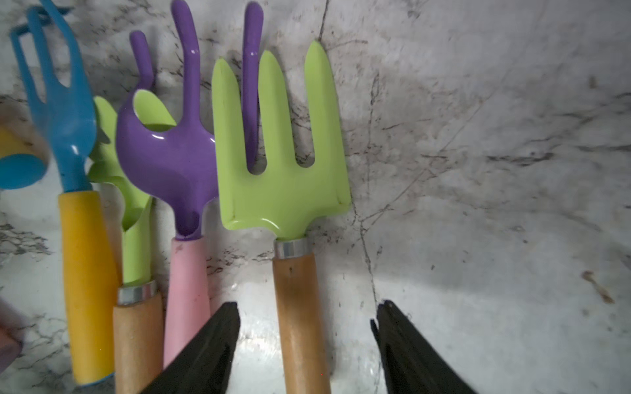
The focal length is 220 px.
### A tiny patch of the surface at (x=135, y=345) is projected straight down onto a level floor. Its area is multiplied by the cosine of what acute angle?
16 deg

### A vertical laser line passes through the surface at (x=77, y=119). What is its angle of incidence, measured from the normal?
11 deg

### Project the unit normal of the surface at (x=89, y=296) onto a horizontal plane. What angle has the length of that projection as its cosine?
54 deg

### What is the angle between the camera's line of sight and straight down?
6 deg

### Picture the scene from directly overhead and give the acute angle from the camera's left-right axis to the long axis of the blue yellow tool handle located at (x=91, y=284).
83 deg

